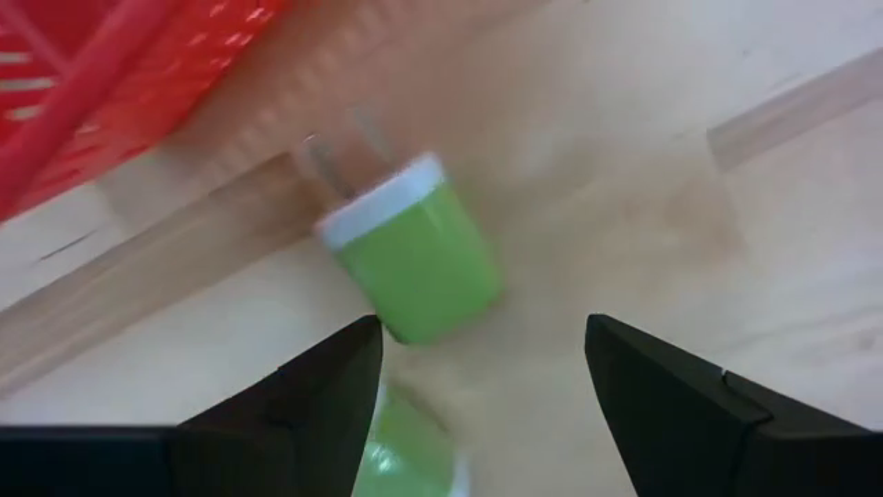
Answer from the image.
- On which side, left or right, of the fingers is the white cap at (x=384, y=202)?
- left
